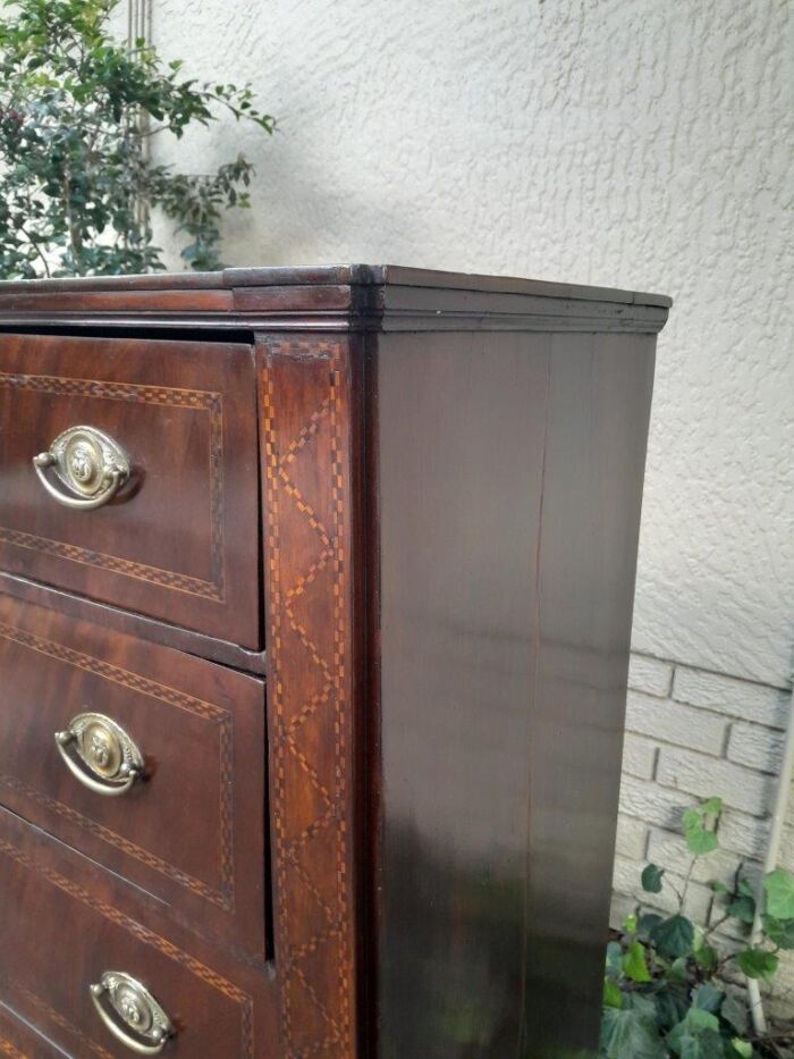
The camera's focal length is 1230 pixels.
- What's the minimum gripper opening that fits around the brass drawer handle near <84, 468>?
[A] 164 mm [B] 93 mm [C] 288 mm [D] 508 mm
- [B]
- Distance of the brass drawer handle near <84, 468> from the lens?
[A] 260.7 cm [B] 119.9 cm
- [B]
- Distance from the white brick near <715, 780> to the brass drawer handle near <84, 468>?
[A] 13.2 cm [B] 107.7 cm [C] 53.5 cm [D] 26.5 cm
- [B]
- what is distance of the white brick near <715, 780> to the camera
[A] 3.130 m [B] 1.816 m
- [B]
